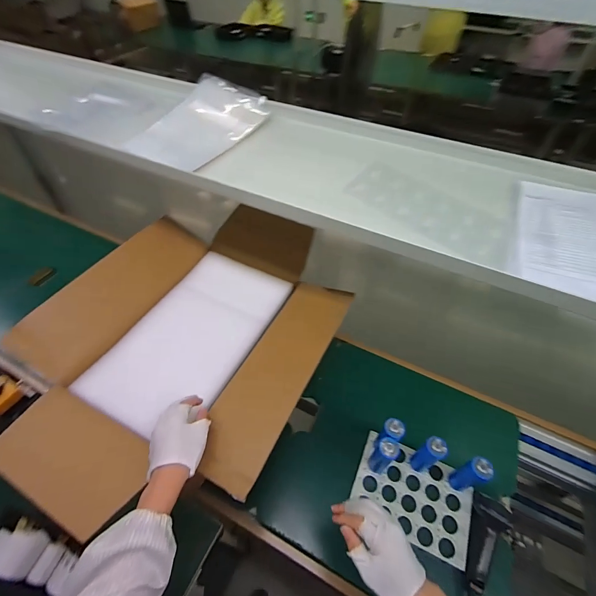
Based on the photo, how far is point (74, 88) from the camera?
757mm

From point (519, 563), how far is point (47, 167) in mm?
2140

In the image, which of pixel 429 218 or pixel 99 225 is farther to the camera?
pixel 99 225

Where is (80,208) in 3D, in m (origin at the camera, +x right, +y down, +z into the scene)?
(-0.898, -0.369, 1.329)

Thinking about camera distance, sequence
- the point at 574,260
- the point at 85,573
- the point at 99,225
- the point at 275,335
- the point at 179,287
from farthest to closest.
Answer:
the point at 99,225 > the point at 179,287 > the point at 275,335 > the point at 574,260 > the point at 85,573

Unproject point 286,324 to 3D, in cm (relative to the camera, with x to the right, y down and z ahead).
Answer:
(-2.3, 5.2, 63.7)

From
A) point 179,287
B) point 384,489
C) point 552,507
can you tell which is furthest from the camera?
point 552,507

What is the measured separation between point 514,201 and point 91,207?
148.9 cm

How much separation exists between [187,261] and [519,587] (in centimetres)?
139.0

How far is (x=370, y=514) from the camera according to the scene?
464 mm

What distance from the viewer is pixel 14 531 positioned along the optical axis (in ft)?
2.139

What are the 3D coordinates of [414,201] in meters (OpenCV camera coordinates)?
(0.184, -0.152, 0.507)

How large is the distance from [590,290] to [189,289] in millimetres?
756

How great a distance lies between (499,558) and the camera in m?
0.639

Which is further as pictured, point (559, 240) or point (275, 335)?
point (275, 335)

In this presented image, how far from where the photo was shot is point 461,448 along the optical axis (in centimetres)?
75.0

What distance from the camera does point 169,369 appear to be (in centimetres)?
74.0

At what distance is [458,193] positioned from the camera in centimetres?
47.9

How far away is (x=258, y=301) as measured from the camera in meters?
0.821

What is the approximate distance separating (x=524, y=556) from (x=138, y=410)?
50.97 inches

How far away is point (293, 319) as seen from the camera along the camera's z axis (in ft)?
2.088

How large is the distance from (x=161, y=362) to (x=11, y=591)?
0.486 meters

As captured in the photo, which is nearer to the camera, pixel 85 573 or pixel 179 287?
pixel 85 573
